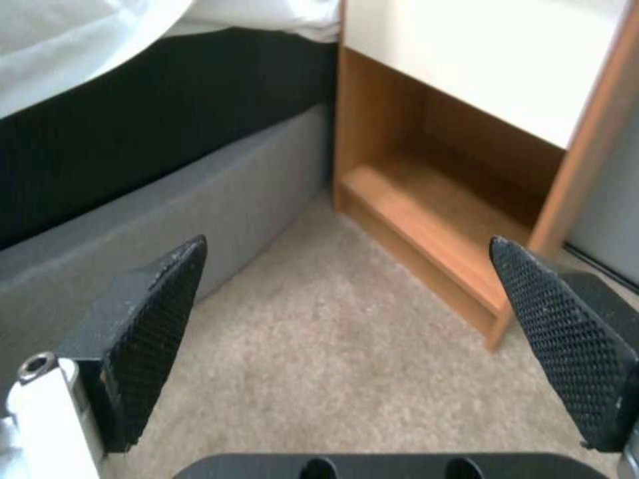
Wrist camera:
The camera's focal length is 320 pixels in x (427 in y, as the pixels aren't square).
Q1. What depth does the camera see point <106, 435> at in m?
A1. 0.073

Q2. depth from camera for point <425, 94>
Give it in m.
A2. 0.732

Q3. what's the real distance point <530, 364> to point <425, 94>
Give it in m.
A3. 0.464

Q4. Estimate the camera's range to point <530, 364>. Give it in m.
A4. 0.534

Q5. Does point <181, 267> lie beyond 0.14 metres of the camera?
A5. no

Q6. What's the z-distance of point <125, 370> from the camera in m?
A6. 0.075

